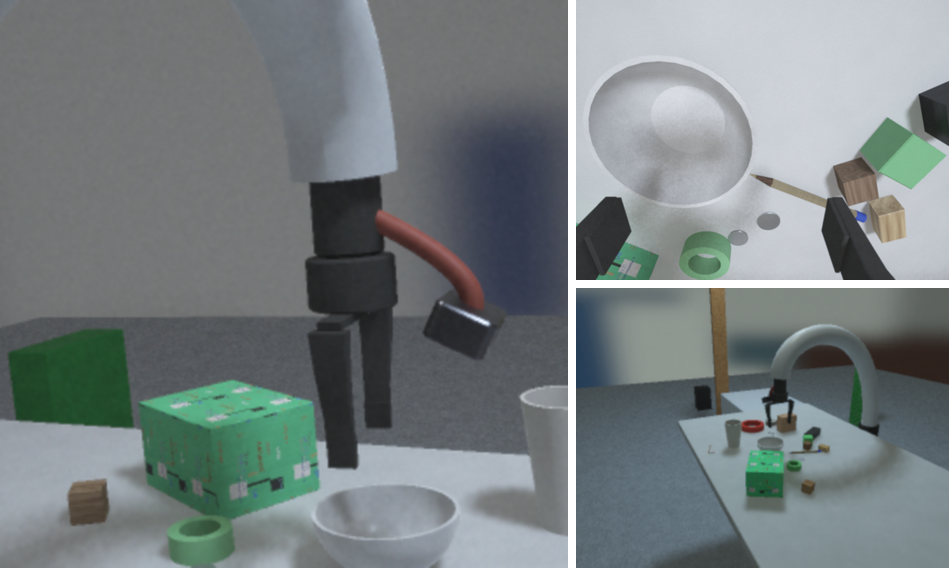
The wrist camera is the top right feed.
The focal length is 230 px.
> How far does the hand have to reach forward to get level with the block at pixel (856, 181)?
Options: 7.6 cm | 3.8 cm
7.6 cm
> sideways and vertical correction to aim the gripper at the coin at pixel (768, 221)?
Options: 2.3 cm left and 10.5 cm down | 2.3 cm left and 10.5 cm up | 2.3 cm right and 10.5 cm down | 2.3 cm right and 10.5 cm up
2.3 cm right and 10.5 cm down
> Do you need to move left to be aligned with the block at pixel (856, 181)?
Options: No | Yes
No
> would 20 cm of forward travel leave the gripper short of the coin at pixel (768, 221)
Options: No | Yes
No
